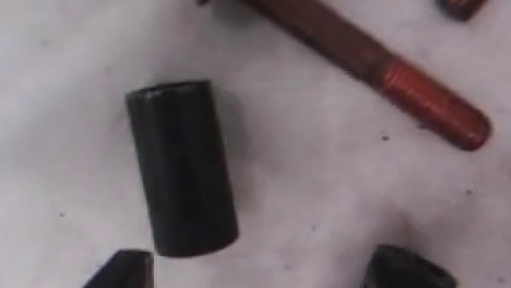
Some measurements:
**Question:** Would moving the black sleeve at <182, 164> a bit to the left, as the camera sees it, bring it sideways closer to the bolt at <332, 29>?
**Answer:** No.

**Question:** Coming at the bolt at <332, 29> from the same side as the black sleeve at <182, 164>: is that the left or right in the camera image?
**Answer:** Left.

